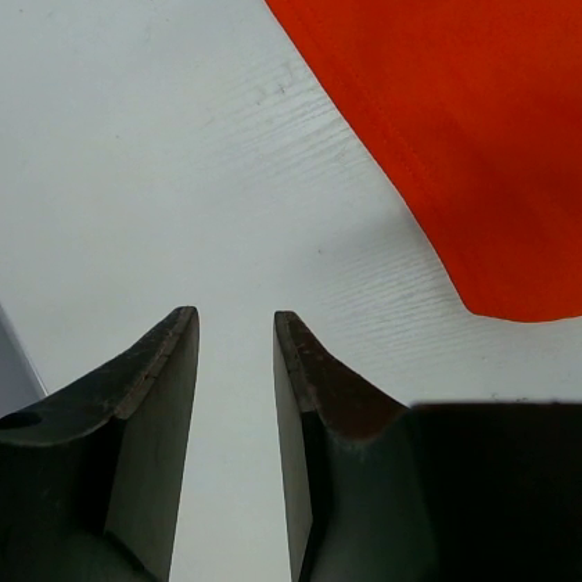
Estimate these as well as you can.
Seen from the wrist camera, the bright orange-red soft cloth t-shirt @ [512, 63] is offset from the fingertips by 107 mm to the right.
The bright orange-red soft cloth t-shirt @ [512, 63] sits 214 mm from the camera.
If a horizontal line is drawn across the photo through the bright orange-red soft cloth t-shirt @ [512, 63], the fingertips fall below it.
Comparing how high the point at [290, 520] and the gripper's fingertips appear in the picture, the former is lower.
